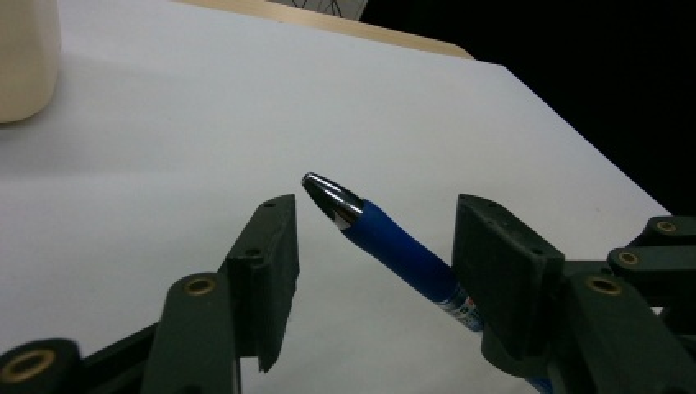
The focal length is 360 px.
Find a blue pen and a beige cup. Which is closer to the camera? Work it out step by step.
Blue pen: at (358, 217), depth ≈ 9.4 cm
Beige cup: at (30, 27), depth ≈ 14.0 cm
Depths: 9.4 < 14.0
Closer: blue pen
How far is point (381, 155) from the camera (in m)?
0.278
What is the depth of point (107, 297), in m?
0.135
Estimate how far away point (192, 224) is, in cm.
17.1
